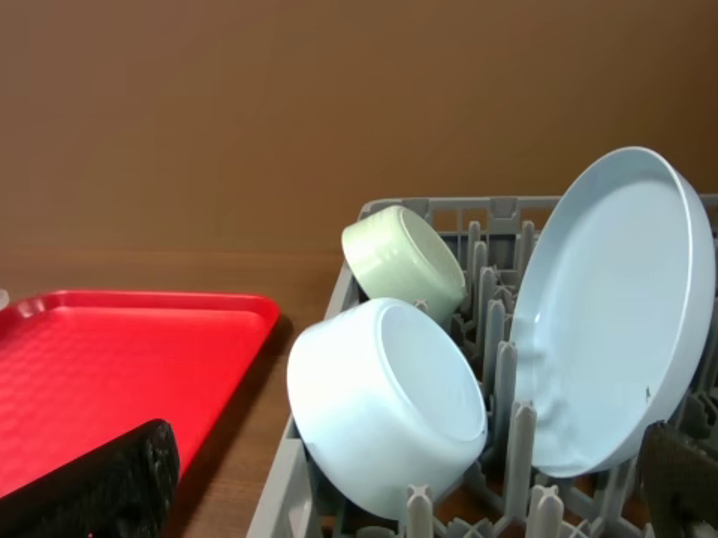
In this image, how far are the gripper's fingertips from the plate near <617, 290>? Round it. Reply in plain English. Distance from the claw tips to the plate near <617, 290> is estimated at 0.23 m.
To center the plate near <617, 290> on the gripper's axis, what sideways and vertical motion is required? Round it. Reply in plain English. The alignment correction needed for the plate near <617, 290> in the gripper frame is 0.12 m right and 0.06 m down.
